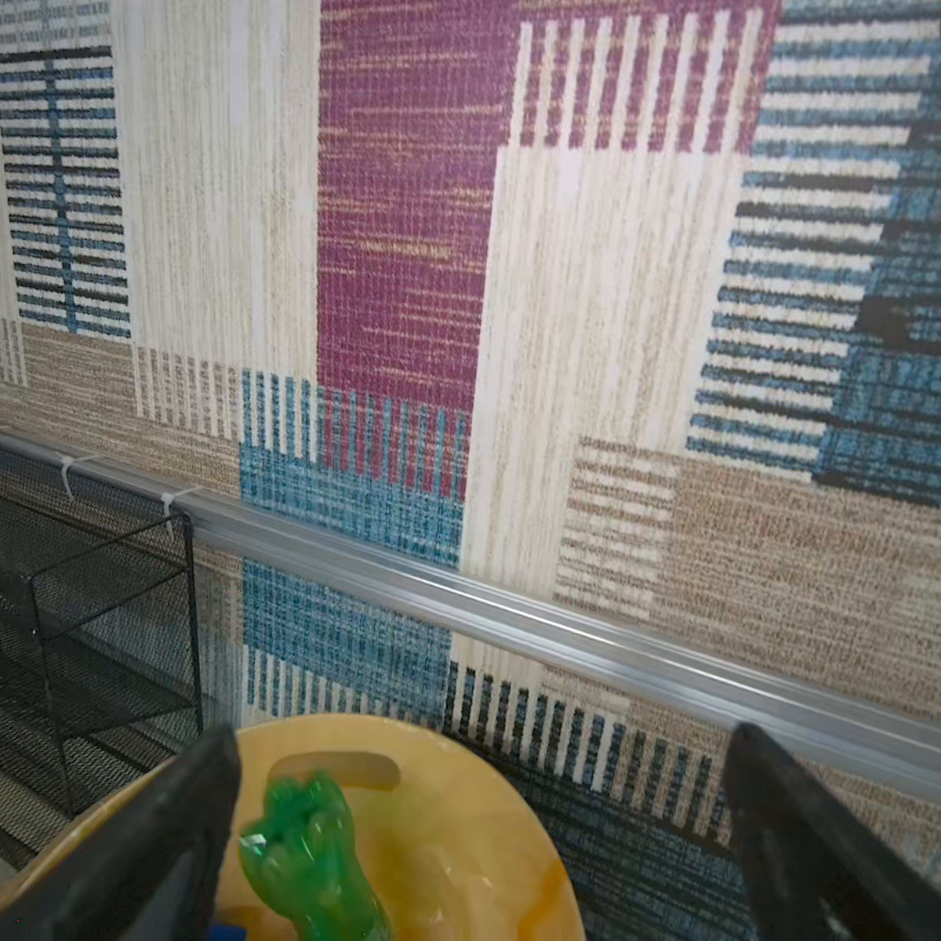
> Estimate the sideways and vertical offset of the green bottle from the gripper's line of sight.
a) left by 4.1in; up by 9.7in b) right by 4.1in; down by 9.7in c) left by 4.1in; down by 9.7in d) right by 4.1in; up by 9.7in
c
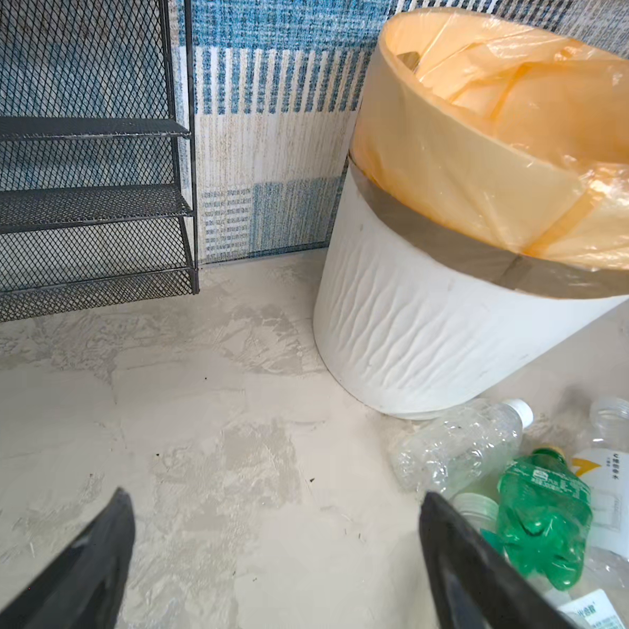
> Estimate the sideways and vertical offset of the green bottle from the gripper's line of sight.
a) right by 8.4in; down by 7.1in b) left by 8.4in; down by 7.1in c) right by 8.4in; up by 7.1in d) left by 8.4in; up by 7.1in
a
